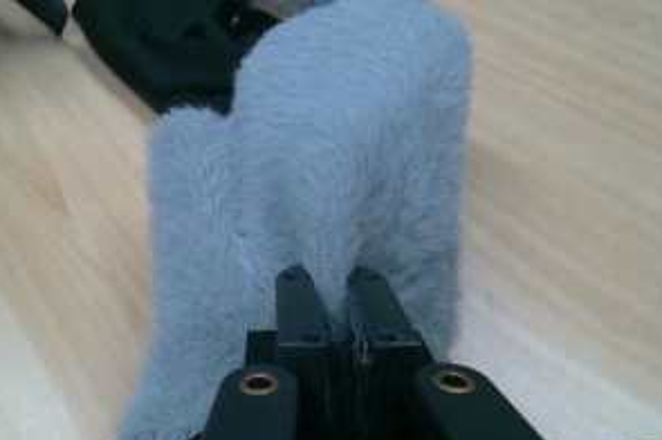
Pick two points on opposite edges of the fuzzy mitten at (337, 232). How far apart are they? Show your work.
Physical size: about 9.4 cm
Endpoints: (153, 220), (455, 240)
Apparent size = sqrt((455 - 153)^2 + (240 - 220)^2) = 303 px
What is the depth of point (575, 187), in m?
0.203
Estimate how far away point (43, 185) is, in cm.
22.8
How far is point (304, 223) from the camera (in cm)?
11.9
